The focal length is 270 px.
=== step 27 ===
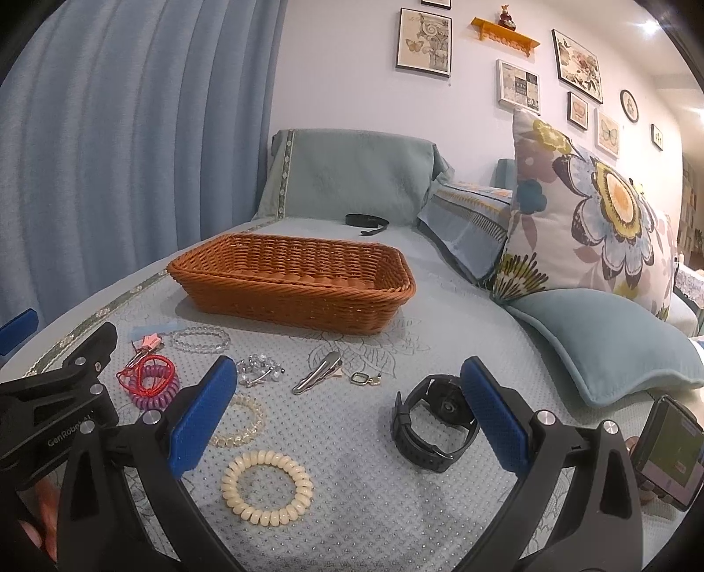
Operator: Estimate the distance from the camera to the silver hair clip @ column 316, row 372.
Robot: 23 cm
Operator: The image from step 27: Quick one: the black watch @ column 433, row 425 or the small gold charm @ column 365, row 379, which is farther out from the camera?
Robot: the small gold charm
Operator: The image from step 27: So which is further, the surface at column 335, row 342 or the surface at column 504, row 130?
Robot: the surface at column 504, row 130
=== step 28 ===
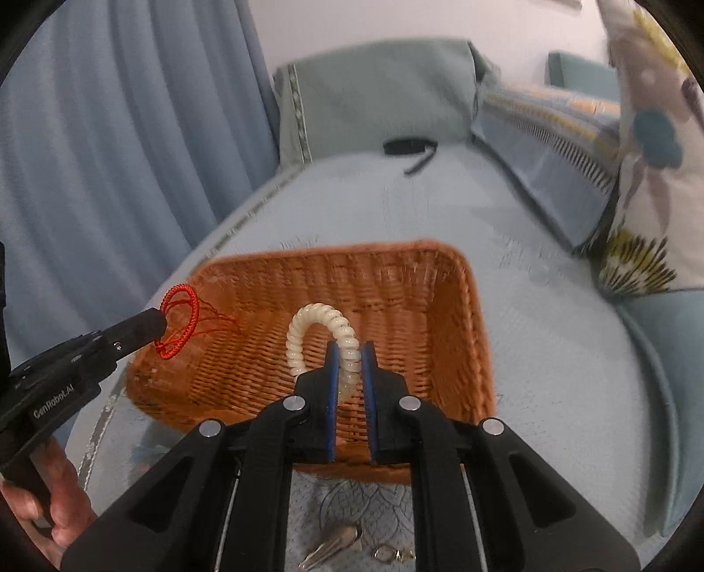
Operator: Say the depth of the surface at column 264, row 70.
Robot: 87 cm
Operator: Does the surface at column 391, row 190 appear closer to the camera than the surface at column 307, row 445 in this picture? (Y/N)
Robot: N
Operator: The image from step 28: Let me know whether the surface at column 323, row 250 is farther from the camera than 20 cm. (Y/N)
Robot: Y
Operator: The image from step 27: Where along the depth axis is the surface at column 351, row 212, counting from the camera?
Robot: 118 cm
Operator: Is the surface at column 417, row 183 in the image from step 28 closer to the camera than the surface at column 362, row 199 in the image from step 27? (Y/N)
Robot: Y
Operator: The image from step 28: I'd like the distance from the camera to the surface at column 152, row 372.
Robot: 20 cm
